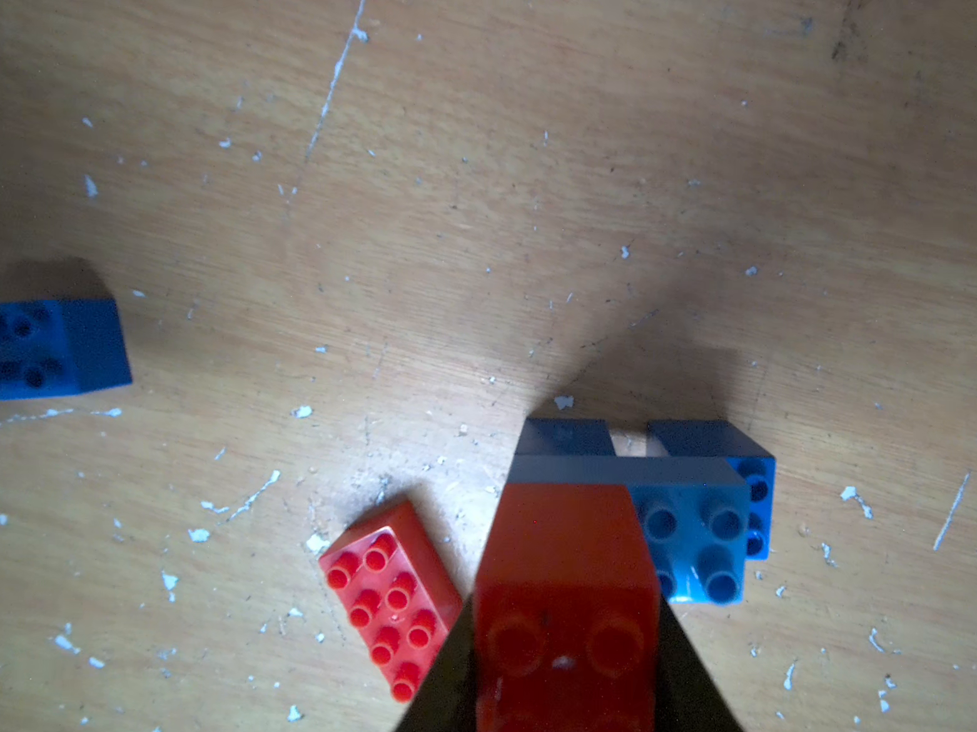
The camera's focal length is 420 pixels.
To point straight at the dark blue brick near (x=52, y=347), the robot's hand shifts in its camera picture up.
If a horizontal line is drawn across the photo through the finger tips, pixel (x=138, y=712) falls below it.
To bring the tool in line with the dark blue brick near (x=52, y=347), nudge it left.
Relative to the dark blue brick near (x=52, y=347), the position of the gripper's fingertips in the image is lower.
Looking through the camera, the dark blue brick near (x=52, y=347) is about 5.7 inches away.
